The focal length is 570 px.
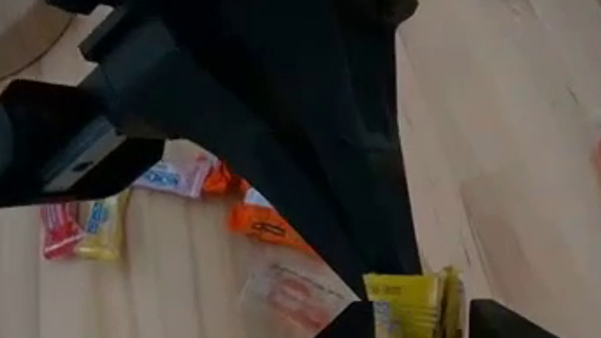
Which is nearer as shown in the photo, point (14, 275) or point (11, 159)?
point (11, 159)

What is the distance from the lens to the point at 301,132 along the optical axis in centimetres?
13.4

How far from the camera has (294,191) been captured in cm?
13.1

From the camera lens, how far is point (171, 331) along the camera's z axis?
0.318m

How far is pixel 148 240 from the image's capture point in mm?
351

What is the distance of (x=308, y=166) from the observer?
13.2cm

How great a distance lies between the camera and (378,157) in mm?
128

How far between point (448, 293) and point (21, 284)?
0.322 m

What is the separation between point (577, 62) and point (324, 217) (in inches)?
11.52

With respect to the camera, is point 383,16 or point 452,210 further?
point 452,210

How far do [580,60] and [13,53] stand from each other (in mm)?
390

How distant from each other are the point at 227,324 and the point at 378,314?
226 millimetres

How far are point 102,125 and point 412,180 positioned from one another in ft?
0.685

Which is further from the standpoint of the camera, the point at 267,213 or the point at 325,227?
the point at 267,213

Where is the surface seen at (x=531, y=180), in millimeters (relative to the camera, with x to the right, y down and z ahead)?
(134, 6, 318)

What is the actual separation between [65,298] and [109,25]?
24.8 cm

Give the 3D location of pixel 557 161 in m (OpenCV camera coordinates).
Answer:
(0.151, -0.005, 0.321)

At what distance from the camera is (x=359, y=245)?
0.127m

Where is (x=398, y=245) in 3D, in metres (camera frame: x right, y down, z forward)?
(0.022, 0.017, 0.125)

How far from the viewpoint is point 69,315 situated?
0.337 metres

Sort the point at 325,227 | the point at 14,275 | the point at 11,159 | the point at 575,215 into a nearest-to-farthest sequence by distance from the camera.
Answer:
the point at 325,227 → the point at 11,159 → the point at 575,215 → the point at 14,275

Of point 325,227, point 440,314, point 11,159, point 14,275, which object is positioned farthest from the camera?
point 14,275

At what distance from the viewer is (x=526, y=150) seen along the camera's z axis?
329 mm
